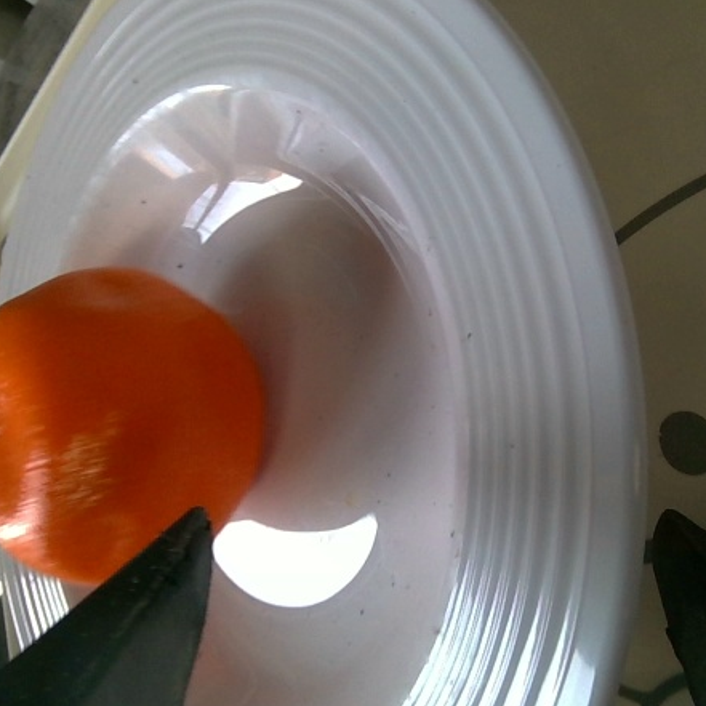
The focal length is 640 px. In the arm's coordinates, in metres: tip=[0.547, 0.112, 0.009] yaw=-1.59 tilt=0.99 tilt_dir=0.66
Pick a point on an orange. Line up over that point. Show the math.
Orange: at (112, 402)
Spot straight below the gripper: (441, 528)
Offset right in the image ~ -0.059 m
Offset up in the image ~ 0.023 m
Image right, in the arm's axes = (cos(yaw), sin(yaw)) = (cos(-1.59), sin(-1.59)) = (-0.019, -1.000)
Image up, in the arm's axes = (-sin(yaw), cos(yaw)) = (1.000, -0.019)
Move = offset right * image right + offset up * image up = -0.059 * (-0.019, -1.000) + 0.023 * (1.000, -0.019) = (0.024, 0.059) m
Goal = tip + move = (0.547, 0.112) + (0.024, 0.059) = (0.571, 0.171) m
Distance to move = sqrt(0.024**2 + 0.059**2) = 0.064 m
Lined up already (within 0.02 m)? 0.064 >= 0.02, so no
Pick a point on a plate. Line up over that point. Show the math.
Plate: at (354, 130)
Spot straight below the gripper: (441, 528)
Offset right in the image ~ -0.011 m
Offset up in the image ~ 0.071 m
Image right, in the arm's axes = (cos(yaw), sin(yaw)) = (cos(-1.59), sin(-1.59)) = (-0.019, -1.000)
Image up, in the arm's axes = (-sin(yaw), cos(yaw)) = (1.000, -0.019)
Move = offset right * image right + offset up * image up = -0.011 * (-0.019, -1.000) + 0.071 * (1.000, -0.019) = (0.071, 0.010) m
Goal = tip + move = (0.547, 0.112) + (0.071, 0.010) = (0.618, 0.122) m
Distance to move = sqrt(0.071**2 + 0.010**2) = 0.072 m
Lined up already (within 0.02 m)? 0.072 >= 0.02, so no
